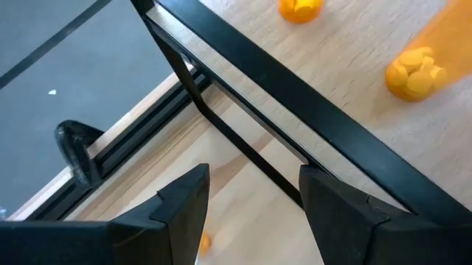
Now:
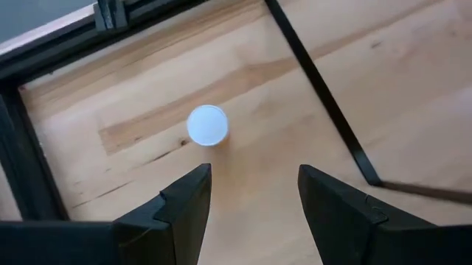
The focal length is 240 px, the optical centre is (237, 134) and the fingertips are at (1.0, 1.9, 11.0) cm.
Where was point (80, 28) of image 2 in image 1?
[64, 192]
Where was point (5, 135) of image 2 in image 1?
out of view
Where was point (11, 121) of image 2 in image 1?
out of view
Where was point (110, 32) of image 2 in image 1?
[88, 188]
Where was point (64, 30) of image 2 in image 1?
[54, 197]
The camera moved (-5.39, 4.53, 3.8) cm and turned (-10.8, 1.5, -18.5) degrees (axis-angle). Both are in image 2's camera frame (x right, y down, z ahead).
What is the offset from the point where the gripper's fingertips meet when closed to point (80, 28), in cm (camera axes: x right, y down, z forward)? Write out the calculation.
Same point in image 1: (64, 192)
Lens distortion: small
Corrected for the turn = (64, 192) rotated by (10.8, -1.5, 18.5) degrees = (53, 88)
Parallax in y = 88 - 28 = 60 px
Pixels from centre = 88 - 134 = -46 px
Depth = (focal length · move down - pixels from centre · move ahead) / parallax = (240 · 4.53 - (-46) · 3.8) / 60 = (1087.2 - (-174.8)) / 60 = 1262 / 60 = 21.0 cm
Right of the camera ≈ -13.9 cm
Down from the camera ≈ -9.4 cm
From the fingertips = (right, down, depth) - fingertips = (-13.9, -9.4, 21.0) - (1.0, 1.9, 11.0) = (-14.9, -11.3, 10.0) cm
Between the fingers? no
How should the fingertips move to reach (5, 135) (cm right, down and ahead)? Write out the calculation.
Same point in image 1: out of view, so can't triangulate
Depth by eye ≈ 19.8 cm
Right of the camera ≈ -19.4 cm
Down from the camera ≈ 0.1 cm
From the fingertips = (right, down, depth) - fingertips = (-19.4, 0.1, 19.8) - (1.0, 1.9, 11.0) = (-20.4, -1.8, 8.8) cm
Between the fingers? no
